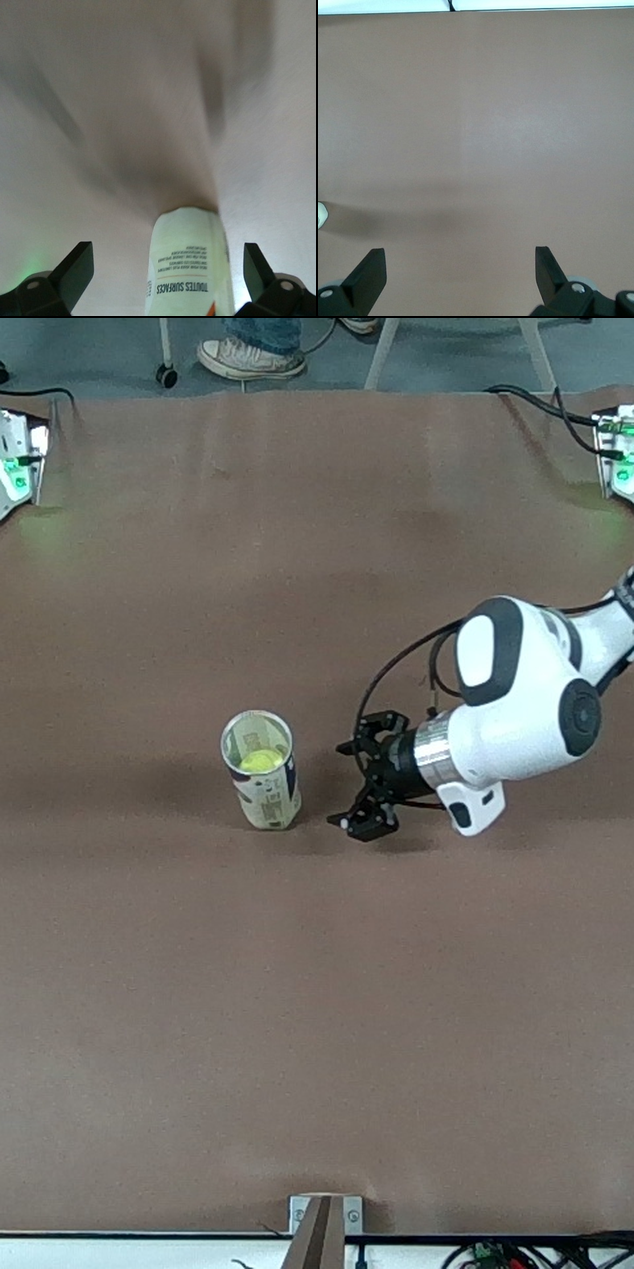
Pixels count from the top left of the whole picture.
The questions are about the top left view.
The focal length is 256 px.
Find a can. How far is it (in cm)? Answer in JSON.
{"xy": [189, 264], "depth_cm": 19.5}
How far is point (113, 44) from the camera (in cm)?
12.1
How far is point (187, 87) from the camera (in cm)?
13.9
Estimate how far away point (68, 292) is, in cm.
11.9
